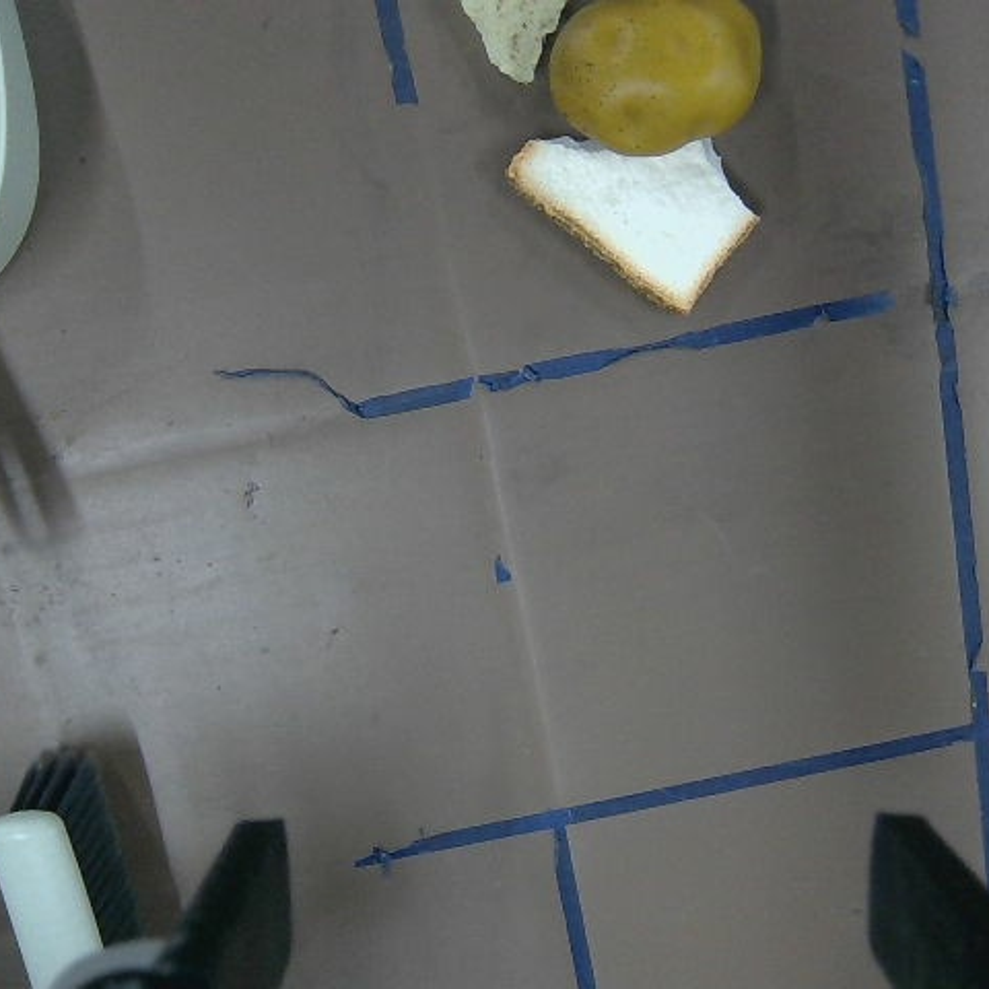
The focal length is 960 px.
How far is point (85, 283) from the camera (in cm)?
45.7
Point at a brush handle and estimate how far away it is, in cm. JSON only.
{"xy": [31, 854], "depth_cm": 45.0}
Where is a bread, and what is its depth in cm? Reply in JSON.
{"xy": [662, 217], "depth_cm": 44.7}
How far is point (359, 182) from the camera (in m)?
0.452
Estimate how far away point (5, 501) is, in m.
0.476
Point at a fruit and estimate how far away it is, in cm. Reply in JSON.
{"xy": [654, 77], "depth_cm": 39.6}
